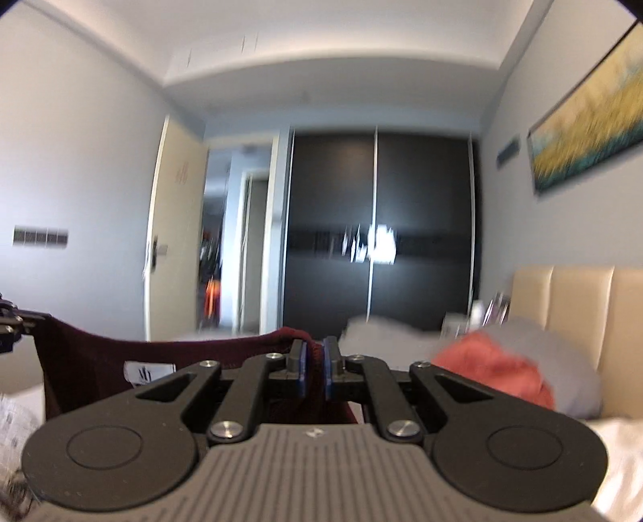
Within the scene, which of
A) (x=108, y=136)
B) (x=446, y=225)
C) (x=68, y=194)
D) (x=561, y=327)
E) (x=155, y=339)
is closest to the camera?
(x=561, y=327)

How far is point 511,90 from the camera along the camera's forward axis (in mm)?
1572

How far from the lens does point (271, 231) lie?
9.153 feet

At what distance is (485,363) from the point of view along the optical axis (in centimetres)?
68.4

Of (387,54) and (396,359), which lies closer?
(396,359)

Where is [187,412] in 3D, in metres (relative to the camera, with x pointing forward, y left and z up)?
(0.061, 0.031, -0.033)

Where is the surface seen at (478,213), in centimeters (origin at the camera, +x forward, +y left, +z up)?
(250.8, -151.0, 54.8)

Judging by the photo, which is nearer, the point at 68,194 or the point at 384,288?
the point at 68,194

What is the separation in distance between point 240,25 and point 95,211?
5.944 ft

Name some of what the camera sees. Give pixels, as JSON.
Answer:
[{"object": "label", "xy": [149, 372]}, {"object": "dark red garment", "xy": [92, 362]}]

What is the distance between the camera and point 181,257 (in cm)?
263.2

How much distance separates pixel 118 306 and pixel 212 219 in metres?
2.539

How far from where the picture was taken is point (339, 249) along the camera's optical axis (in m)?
2.741

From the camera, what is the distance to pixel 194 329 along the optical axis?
290.2 centimetres

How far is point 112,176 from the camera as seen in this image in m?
1.750

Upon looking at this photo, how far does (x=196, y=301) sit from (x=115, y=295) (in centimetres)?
111.2

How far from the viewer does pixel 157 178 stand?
2181 mm

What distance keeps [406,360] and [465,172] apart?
2262 mm
